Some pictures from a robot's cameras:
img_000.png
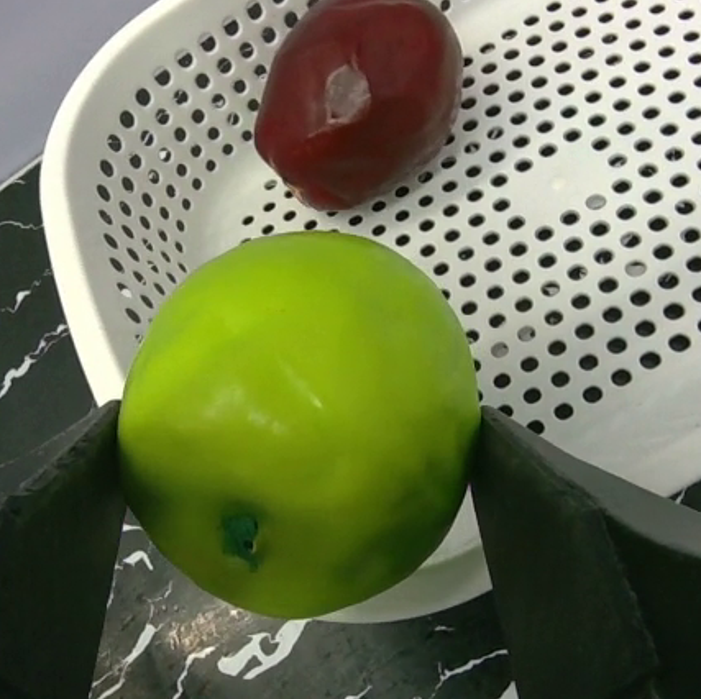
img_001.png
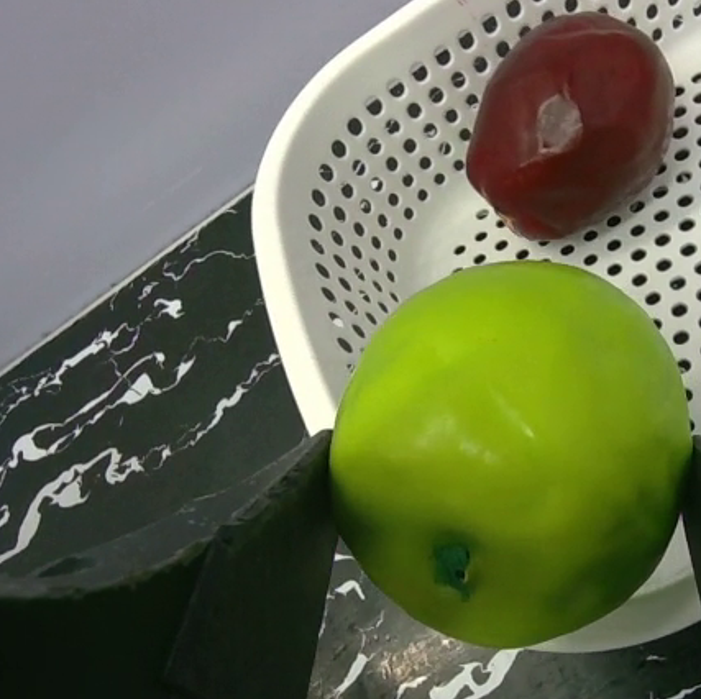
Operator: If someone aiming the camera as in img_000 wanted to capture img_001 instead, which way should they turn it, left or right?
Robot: Left.
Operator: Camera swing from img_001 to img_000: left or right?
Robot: Right.
